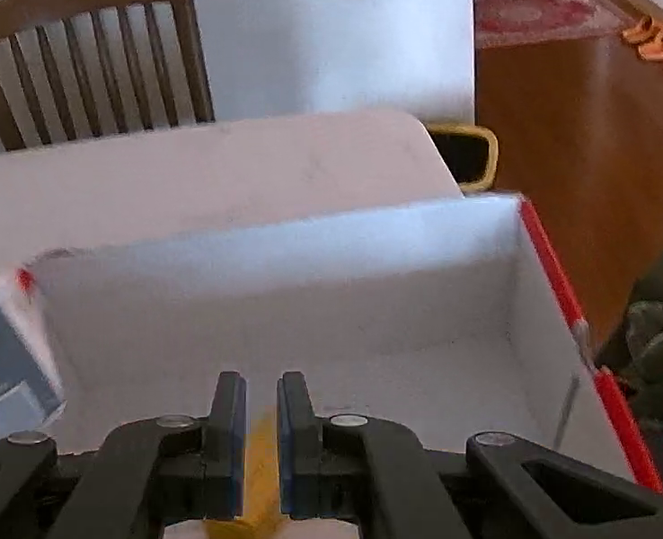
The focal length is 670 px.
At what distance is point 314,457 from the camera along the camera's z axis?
98mm

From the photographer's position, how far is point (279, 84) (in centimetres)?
135.9

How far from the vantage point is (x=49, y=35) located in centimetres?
112.5

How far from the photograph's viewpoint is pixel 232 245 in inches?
13.80

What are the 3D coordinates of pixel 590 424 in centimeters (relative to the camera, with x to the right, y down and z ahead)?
(11.3, 6.8, 27.2)

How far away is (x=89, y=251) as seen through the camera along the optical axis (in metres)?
0.343

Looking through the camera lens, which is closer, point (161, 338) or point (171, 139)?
point (161, 338)

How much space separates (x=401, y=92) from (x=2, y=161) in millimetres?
950

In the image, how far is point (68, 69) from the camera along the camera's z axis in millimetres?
1171

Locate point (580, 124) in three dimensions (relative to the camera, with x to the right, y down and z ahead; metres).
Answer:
(0.780, -0.435, 1.950)

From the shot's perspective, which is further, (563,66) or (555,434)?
(563,66)

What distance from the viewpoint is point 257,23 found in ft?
4.148

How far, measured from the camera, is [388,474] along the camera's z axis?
8.3 cm

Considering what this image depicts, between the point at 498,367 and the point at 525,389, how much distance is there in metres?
0.023

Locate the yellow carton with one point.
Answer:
(252,492)

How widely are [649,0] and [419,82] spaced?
68.28 inches

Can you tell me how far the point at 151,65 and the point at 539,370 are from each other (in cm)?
104.2

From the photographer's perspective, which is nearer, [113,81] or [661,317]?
[661,317]
